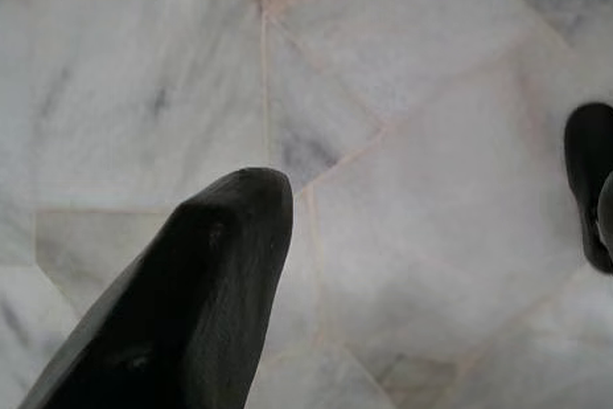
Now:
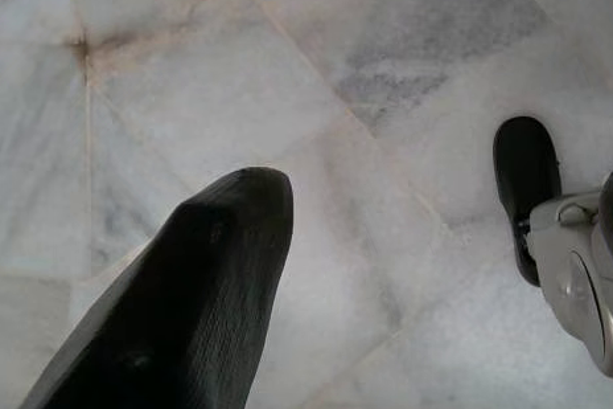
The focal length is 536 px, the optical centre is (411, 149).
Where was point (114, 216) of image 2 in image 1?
[292, 147]
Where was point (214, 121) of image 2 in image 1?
[398, 42]
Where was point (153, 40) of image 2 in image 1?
out of view
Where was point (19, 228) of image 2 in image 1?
[195, 166]
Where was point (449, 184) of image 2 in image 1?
out of view
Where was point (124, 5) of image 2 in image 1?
out of view
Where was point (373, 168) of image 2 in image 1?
[570, 80]
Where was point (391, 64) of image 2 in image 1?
out of view
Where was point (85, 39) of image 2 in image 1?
out of view
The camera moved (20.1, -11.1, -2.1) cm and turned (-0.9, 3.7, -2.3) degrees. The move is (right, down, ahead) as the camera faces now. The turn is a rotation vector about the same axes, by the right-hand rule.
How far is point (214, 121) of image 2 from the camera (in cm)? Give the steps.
Same point in image 1: (398, 42)
Lens distortion: small
Corrected for the turn = (398, 42) rotated by (0.9, -3.7, 2.3) degrees = (368, 32)
Disparity in x = 368 - 214 = 154 px
Pixels from centre = 368 - 411 = -43 px
Depth = (focal length * move right - pixels from centre * move ahead) / disparity = (536 * 20.1 - (-43) * (-2.1)) / 154 = (10773.6 - 90.3) / 154 = 10683.3 / 154 = 69.4 cm
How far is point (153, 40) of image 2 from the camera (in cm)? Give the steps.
Same point in image 1: out of view, so can't triangulate
Depth ≈ 69.9 cm
